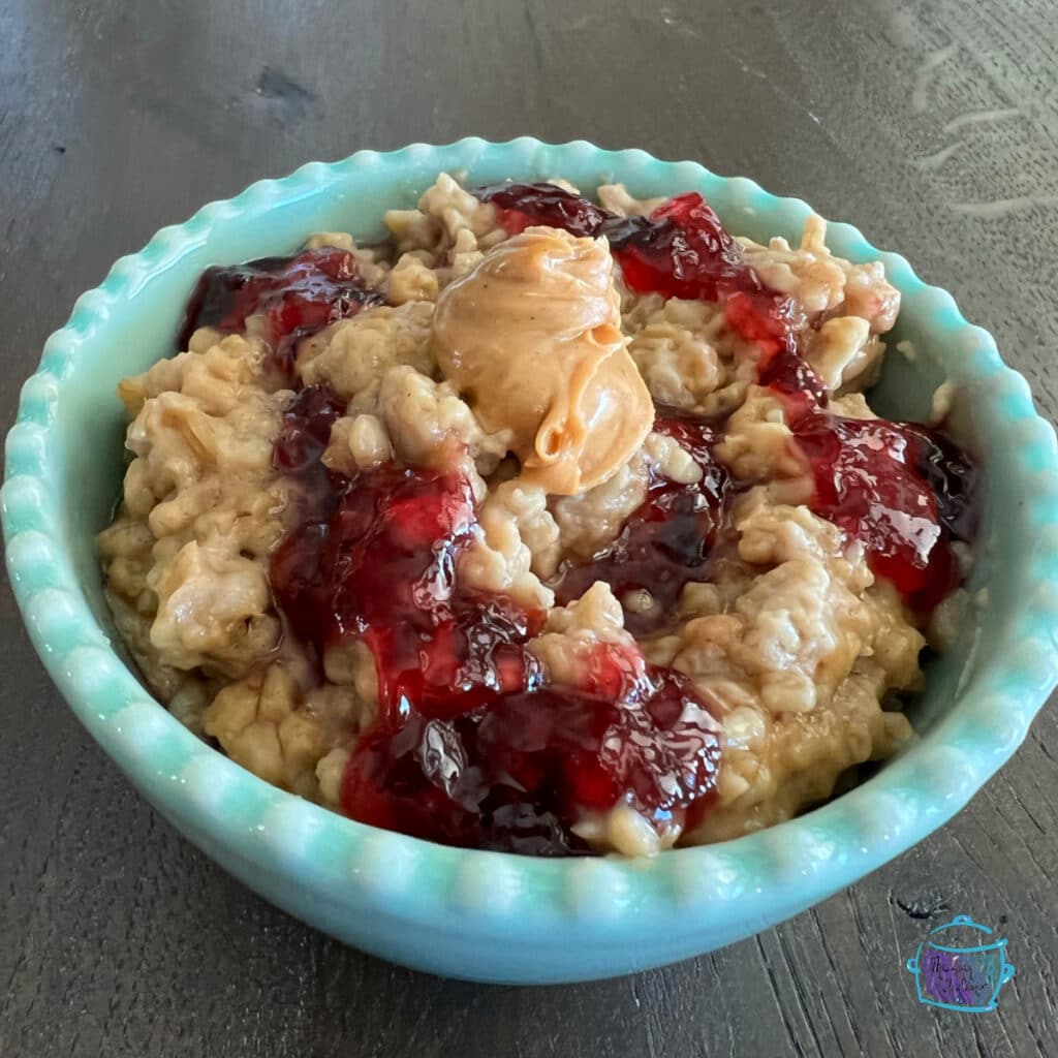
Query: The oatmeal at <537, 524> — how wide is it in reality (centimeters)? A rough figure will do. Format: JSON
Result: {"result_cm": 11}
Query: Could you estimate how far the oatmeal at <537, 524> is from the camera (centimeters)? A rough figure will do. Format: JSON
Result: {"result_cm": 22}
